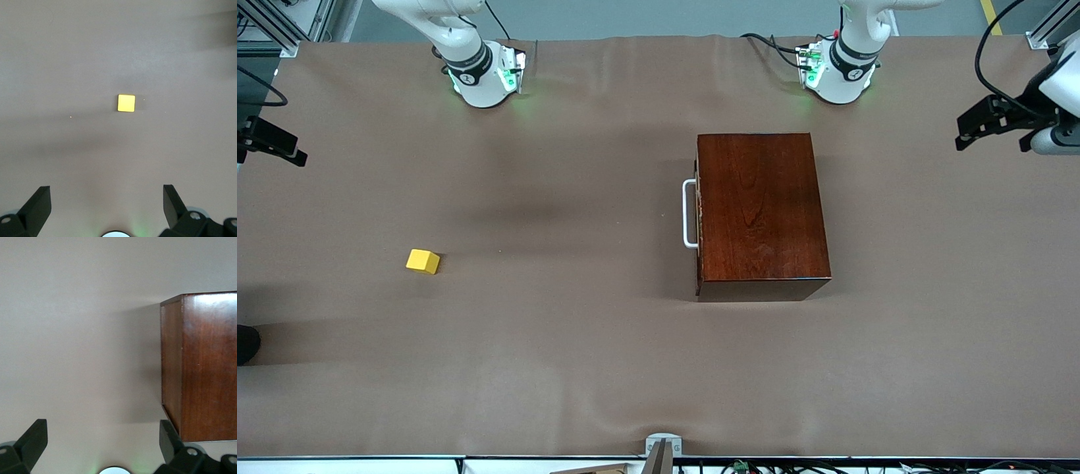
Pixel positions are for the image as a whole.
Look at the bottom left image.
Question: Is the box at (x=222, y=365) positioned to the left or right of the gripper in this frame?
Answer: Going by the photo, right.

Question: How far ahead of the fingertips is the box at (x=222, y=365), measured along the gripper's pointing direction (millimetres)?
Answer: I'd say 258 millimetres.

